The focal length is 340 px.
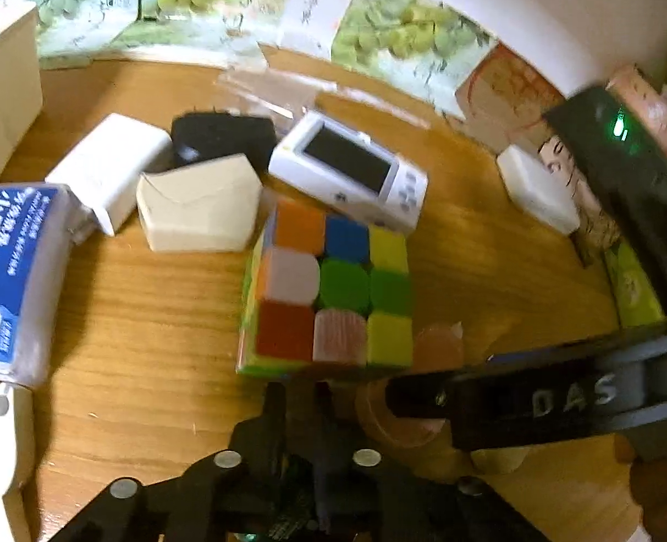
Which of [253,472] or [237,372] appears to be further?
[237,372]

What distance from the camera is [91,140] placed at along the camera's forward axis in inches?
5.18

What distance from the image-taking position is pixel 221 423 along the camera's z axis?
12.6 centimetres

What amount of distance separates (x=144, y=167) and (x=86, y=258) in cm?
5.3

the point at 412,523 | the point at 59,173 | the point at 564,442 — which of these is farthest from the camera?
the point at 564,442

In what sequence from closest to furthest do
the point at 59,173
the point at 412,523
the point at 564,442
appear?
the point at 412,523 → the point at 59,173 → the point at 564,442

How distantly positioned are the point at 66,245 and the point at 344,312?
5.02 inches

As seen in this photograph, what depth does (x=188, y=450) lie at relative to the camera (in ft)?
0.379

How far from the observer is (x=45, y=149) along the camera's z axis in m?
0.145

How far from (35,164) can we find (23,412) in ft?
0.485

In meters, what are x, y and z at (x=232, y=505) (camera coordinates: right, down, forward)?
(-0.023, 0.054, 0.062)

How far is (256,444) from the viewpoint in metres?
0.085

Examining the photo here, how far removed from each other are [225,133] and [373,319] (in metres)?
0.128

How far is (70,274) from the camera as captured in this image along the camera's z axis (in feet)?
0.410

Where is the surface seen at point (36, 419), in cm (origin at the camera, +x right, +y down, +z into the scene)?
(-12.6, 6.1, 9.1)

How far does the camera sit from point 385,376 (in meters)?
0.124

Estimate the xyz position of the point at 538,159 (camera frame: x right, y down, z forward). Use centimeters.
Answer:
(28.6, -15.9, 39.1)

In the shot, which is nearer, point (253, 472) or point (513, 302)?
point (253, 472)

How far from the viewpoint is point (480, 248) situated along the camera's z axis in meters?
0.242

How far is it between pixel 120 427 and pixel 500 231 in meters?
0.297

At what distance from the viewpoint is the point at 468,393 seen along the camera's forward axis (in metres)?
0.075

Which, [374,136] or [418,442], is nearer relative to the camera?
[418,442]

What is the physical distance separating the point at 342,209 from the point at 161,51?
21.6cm
